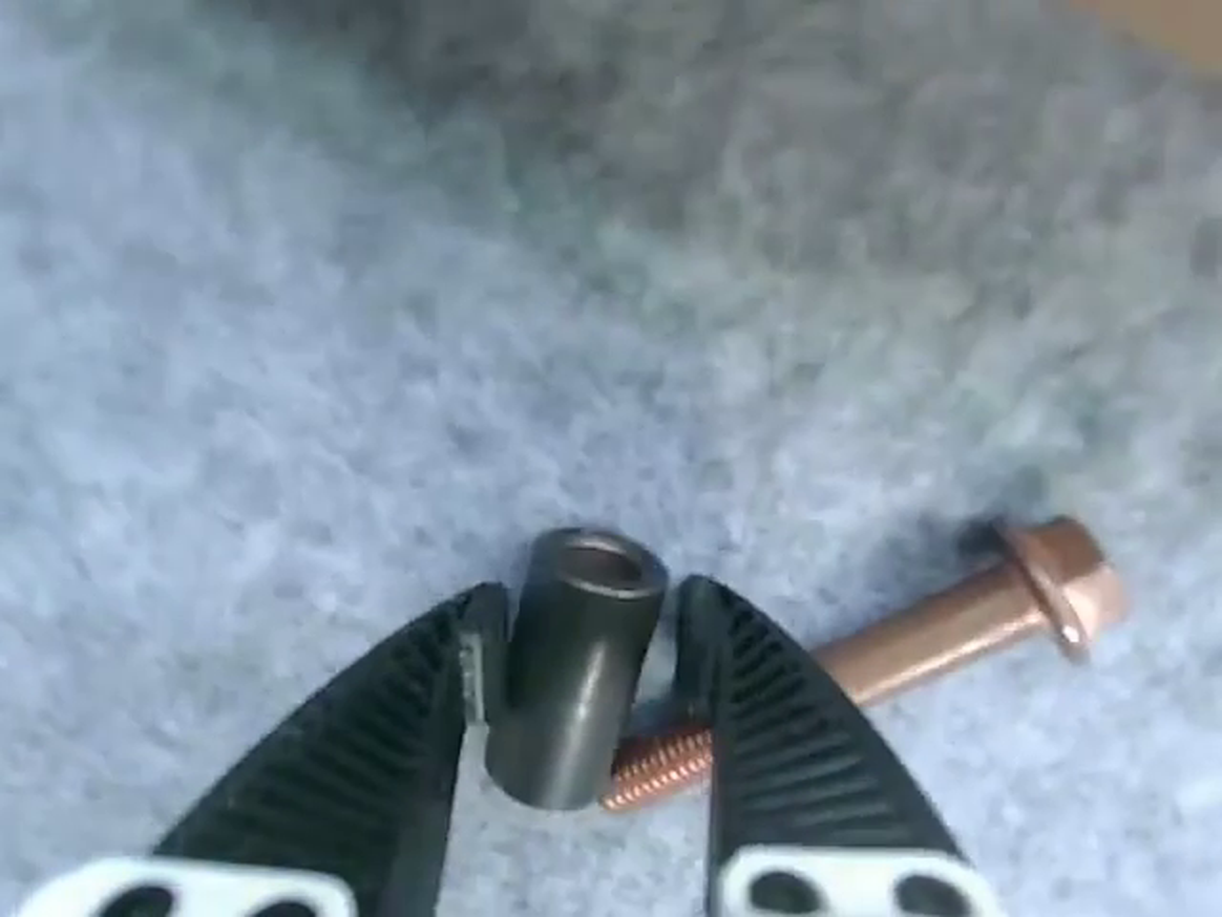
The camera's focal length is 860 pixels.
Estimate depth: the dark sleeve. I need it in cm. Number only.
10.9
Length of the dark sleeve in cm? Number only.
3.8
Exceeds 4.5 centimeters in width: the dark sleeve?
No
